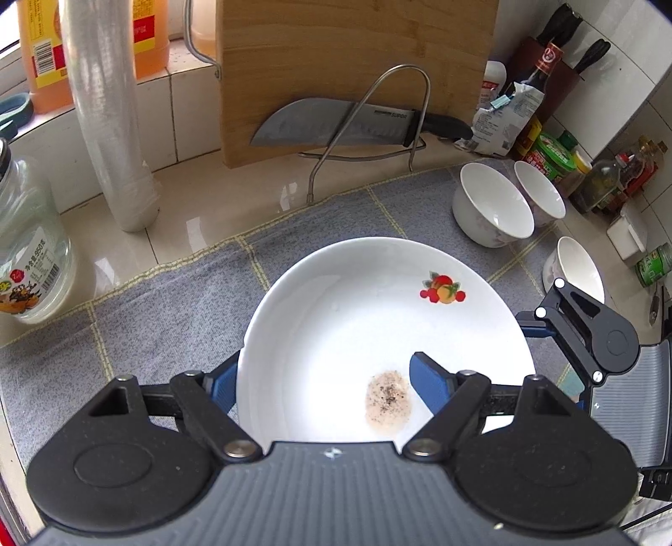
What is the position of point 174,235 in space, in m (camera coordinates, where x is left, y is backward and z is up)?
(0.142, -0.255, 0.042)

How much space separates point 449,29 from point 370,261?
0.303m

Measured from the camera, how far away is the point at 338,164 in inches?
13.64

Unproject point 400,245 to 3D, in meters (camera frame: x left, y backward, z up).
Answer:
(-0.039, -0.179, 0.022)

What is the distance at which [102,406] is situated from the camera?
0.226 feet

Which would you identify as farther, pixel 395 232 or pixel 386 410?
pixel 395 232

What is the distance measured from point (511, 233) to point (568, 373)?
0.654 feet

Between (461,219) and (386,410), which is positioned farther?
(461,219)

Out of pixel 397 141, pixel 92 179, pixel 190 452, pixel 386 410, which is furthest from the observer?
pixel 397 141

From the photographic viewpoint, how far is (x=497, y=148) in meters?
0.442

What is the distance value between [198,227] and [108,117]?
136 millimetres

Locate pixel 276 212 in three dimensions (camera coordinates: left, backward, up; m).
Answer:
(0.054, -0.294, 0.068)

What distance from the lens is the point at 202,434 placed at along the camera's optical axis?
64 mm

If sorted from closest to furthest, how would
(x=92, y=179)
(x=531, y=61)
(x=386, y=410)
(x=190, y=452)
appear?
1. (x=190, y=452)
2. (x=386, y=410)
3. (x=92, y=179)
4. (x=531, y=61)

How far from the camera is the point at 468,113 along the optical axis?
36.7 centimetres

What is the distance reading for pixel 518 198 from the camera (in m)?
0.341

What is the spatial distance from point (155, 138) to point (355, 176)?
8.79 inches

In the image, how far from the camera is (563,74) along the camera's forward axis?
355mm

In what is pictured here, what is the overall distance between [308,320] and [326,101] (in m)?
0.186

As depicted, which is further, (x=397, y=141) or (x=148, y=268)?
(x=397, y=141)

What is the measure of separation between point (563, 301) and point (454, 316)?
8.8 centimetres

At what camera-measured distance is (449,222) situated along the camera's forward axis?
0.354m

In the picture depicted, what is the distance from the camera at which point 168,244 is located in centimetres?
24.9
